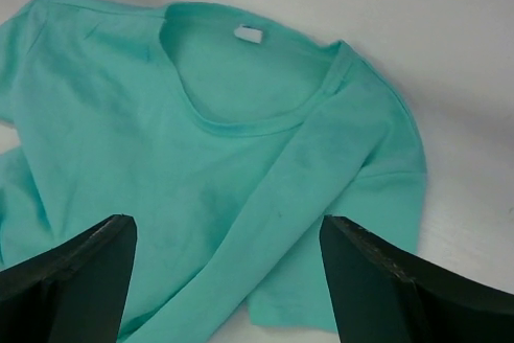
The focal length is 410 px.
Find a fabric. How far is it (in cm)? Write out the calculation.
Pixel: (149, 115)
Edges: (123, 317), (240, 10)
Size in the image = √((240 - 123)² + (317 - 10)²) = 329 px
Physical size ≈ 29.3 cm
Depth = focal length × physical size / size in the image = 410 × 29.3 / 329 = 36.5 cm
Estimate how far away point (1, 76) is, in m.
0.43
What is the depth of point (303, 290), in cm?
34.5
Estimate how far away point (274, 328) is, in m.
0.36
